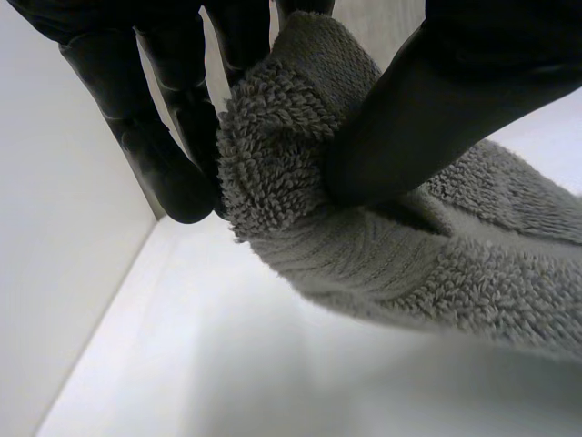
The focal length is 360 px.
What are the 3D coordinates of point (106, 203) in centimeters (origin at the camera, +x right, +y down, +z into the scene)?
(-28.6, -2.8, 54.8)

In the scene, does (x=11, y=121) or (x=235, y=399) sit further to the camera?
(x=11, y=121)

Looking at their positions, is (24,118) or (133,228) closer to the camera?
(24,118)

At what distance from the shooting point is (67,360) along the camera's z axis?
0.384 meters

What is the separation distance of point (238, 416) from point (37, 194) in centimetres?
34.5

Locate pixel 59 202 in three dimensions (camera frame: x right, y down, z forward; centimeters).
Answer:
(-29.3, -2.4, 44.6)

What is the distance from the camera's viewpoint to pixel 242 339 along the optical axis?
336 mm

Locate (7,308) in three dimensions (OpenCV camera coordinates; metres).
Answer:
(-0.271, 0.083, 0.337)

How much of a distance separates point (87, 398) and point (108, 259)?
0.732 ft

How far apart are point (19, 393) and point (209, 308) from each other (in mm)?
184

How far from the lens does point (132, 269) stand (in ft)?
1.776

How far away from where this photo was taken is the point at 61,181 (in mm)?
460

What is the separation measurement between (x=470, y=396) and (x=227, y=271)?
297 millimetres

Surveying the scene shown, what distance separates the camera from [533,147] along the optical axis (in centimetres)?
51.4

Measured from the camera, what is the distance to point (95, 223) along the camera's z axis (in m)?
0.506

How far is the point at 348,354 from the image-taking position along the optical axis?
0.286 m

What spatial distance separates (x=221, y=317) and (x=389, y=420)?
199mm

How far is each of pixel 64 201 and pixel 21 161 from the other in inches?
2.69

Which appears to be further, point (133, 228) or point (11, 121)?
point (133, 228)

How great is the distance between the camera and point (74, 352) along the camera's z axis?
15.53 inches

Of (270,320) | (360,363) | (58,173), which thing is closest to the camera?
(360,363)

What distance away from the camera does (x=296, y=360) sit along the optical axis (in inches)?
11.67

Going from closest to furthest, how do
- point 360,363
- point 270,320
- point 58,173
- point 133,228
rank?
point 360,363 < point 270,320 < point 58,173 < point 133,228
